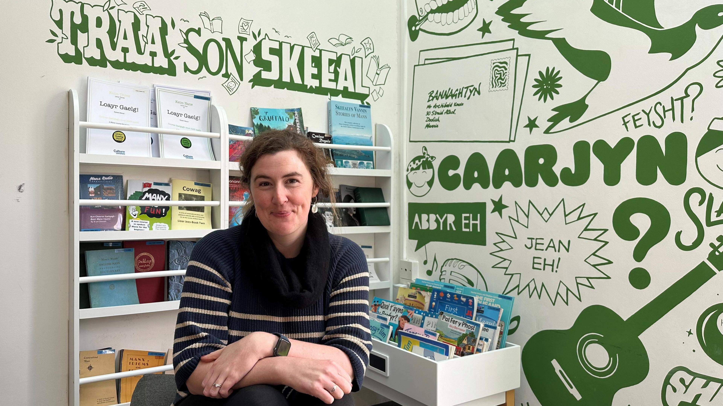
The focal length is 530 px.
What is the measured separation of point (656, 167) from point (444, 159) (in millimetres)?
1027

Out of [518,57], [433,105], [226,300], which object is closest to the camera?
[226,300]

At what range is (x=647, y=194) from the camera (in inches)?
73.7

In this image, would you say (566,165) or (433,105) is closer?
(566,165)

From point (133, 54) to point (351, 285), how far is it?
56.7 inches

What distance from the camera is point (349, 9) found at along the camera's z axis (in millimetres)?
2785

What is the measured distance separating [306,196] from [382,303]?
1.11 m

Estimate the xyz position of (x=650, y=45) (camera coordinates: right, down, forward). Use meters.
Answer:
(1.02, -0.56, 1.87)

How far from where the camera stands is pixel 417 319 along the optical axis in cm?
237

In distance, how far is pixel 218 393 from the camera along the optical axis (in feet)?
4.32

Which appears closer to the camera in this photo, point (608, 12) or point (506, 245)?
point (608, 12)

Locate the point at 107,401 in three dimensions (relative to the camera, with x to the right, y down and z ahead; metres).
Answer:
(-1.02, 0.80, 2.11)

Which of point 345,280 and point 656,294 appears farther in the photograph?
point 656,294

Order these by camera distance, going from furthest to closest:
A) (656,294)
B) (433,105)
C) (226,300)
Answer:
(433,105) → (656,294) → (226,300)

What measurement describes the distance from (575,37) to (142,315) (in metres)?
2.13

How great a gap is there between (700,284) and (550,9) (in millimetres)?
1210

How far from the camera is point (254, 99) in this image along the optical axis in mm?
2514

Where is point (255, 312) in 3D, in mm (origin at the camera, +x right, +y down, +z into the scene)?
(-302, 313, 1503)

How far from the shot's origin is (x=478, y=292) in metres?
2.40

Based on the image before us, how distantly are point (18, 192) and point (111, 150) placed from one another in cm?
37

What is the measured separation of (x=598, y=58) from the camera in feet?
6.62

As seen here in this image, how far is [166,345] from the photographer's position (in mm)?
2332

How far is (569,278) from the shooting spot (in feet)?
6.93
